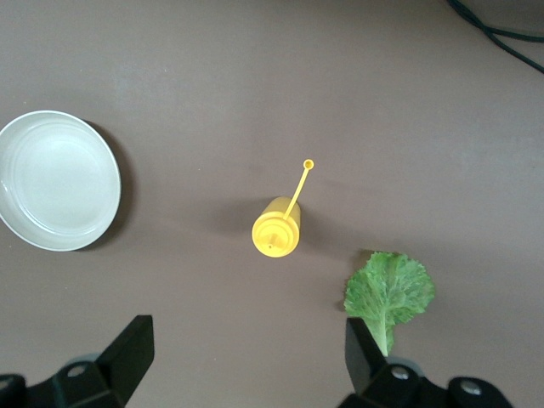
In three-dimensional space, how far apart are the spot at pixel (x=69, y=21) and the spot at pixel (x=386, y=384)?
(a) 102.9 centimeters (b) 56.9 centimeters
b

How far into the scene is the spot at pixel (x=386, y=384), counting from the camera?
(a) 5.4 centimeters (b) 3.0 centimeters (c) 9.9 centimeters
c

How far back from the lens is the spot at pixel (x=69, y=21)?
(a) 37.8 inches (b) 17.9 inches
b

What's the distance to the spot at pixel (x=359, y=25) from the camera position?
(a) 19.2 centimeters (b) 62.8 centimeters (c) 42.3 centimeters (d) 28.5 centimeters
c

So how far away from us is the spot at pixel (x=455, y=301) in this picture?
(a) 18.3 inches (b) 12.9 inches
a

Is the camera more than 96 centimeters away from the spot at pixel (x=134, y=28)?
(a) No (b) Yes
a

